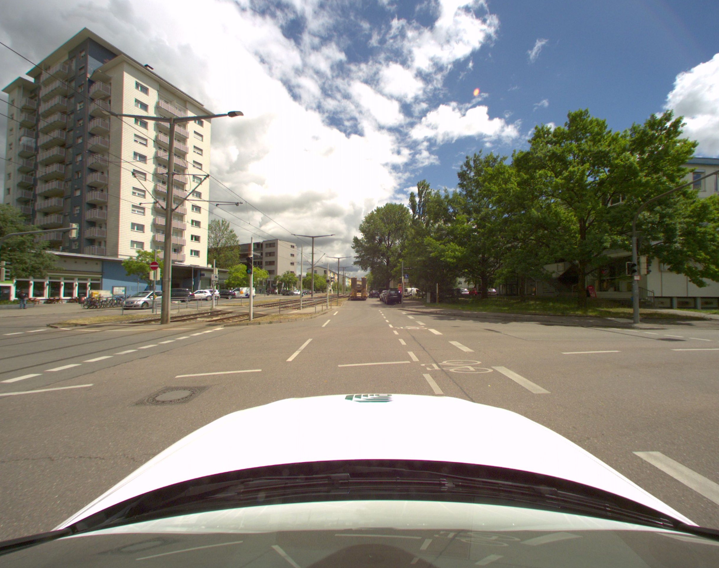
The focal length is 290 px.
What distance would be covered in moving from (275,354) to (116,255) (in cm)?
4996

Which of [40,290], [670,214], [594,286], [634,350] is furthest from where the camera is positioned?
[40,290]

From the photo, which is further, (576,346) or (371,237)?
(371,237)

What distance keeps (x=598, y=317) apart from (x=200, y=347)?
18.2 m

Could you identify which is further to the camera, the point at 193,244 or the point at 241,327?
the point at 193,244

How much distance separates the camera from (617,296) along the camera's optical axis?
2319cm

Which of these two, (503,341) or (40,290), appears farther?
(40,290)

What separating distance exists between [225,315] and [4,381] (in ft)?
50.9

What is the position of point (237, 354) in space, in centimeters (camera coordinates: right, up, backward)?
(-302, -172, -719)

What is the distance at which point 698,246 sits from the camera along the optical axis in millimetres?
13062

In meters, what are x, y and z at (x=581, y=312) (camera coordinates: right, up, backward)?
(12.97, -1.65, -16.48)

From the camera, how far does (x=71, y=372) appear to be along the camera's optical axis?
5.64m

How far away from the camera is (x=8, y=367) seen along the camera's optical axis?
6112 millimetres

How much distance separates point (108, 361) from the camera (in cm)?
649

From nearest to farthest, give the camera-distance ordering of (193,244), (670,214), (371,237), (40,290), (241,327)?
(241,327) → (670,214) → (40,290) → (193,244) → (371,237)

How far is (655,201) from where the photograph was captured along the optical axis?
523 inches

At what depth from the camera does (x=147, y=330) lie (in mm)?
11562

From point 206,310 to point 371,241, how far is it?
145ft

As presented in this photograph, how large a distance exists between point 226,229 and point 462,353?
81.4 metres

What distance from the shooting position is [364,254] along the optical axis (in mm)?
64540

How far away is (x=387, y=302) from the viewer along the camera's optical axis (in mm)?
32396

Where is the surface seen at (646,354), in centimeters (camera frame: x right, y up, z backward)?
(641, -156, -627)

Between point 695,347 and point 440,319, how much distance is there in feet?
30.2
